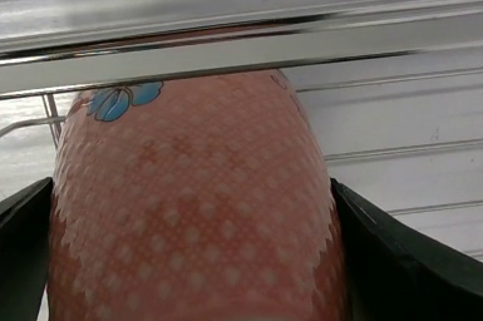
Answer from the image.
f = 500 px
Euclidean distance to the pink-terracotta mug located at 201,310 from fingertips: 6.8 centimeters
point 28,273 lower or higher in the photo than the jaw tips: lower
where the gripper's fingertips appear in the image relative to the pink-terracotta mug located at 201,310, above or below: above
